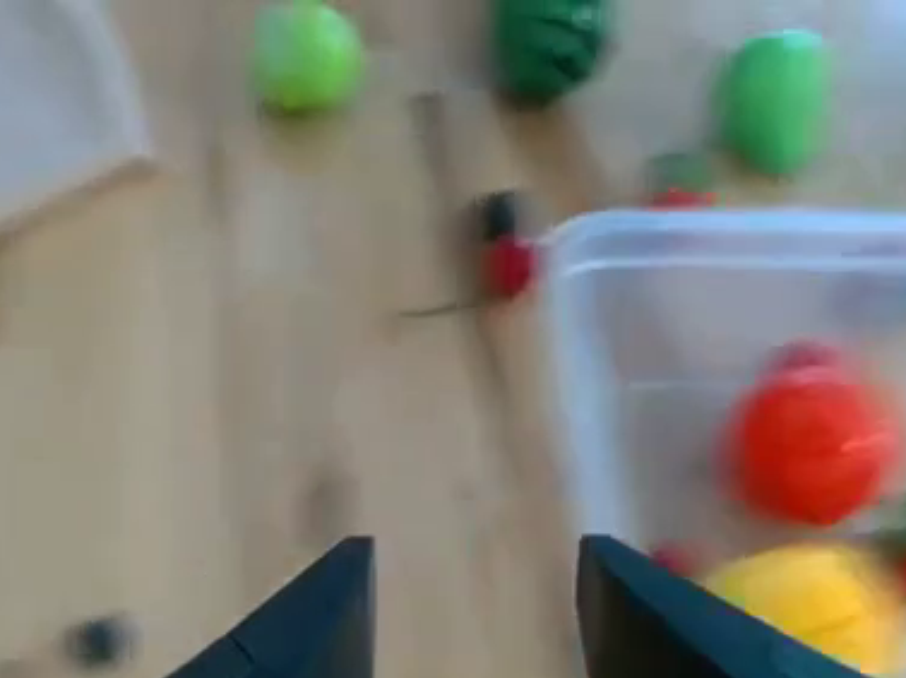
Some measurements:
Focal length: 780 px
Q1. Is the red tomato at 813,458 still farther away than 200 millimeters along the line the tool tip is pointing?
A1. no

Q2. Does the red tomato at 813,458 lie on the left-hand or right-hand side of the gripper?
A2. Should be right.

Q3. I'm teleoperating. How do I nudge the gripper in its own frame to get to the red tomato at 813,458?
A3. The gripper should go 121 millimeters to the right, 41 millimeters down and 141 millimeters forward.

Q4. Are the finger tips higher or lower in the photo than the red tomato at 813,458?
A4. In the photo, the finger tips appear lower than the red tomato at 813,458.

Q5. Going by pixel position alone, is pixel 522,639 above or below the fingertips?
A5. Pixel 522,639 appears below the fingertips in the photo.

